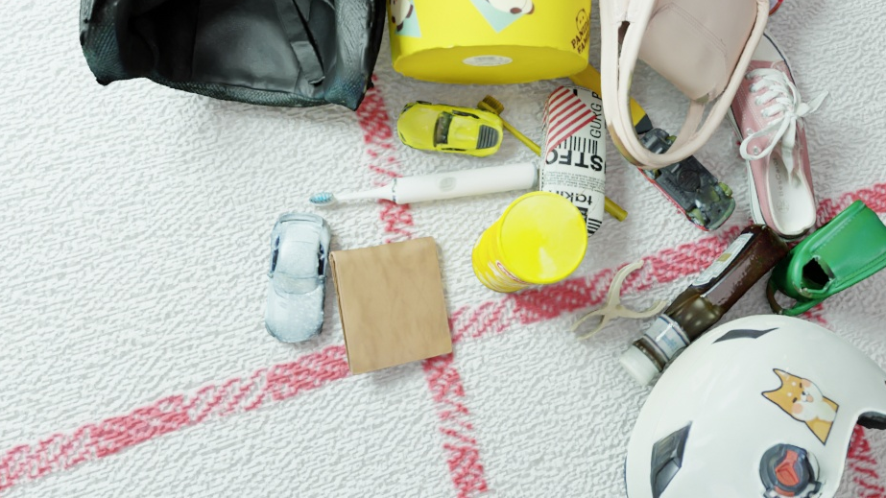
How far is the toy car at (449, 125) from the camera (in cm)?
86.9
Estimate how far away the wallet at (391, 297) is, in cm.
82.7
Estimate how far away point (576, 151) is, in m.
0.84
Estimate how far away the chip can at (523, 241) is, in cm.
77.3
